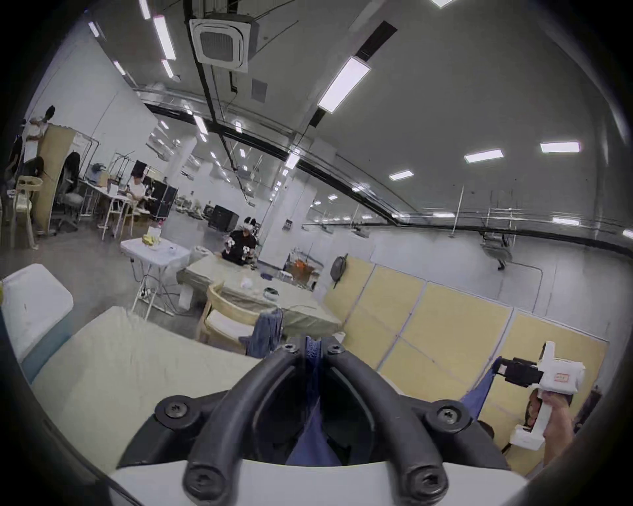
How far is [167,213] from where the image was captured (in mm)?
5256

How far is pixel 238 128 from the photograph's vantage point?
16.652 ft

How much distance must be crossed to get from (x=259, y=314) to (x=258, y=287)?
1270 millimetres

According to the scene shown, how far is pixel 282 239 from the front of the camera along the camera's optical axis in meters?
6.655

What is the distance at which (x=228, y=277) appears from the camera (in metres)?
2.069

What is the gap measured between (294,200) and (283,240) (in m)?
1.532

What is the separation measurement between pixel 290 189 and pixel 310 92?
343.1 cm

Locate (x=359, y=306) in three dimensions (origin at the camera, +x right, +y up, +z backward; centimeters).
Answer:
(62.0, -75.2, -257.7)

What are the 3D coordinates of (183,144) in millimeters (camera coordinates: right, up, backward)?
(-5142, 4270, -5251)

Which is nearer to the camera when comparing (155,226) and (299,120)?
(155,226)

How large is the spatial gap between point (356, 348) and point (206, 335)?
182.2 cm

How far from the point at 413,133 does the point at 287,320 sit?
5.547 meters

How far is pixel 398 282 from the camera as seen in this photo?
84.65 inches

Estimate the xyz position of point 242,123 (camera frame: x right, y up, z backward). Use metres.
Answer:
(-2.691, 4.774, -5.402)

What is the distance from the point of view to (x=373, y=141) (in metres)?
5.334

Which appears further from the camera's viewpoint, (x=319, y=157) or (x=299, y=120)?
(x=319, y=157)

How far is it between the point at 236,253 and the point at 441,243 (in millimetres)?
6610

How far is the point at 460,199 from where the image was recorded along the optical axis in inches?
204.30

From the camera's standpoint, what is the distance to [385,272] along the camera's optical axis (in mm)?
2439

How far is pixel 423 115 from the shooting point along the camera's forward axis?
3.331 m

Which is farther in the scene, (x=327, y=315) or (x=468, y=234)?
(x=468, y=234)

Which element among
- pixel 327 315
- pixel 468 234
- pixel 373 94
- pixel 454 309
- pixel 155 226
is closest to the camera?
pixel 454 309

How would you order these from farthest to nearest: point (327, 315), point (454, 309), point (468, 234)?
point (468, 234)
point (327, 315)
point (454, 309)
